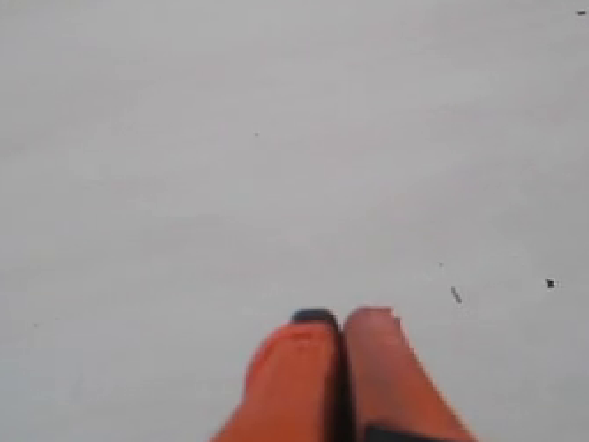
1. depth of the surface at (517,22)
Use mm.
The depth is 530 mm.
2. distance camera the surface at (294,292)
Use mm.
Approximately 372 mm.
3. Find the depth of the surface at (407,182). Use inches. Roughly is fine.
About 17 in from the camera.
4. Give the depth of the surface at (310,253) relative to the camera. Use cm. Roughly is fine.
39 cm, roughly.
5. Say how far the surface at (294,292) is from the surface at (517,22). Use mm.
Just about 261 mm.
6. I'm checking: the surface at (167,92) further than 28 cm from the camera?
yes
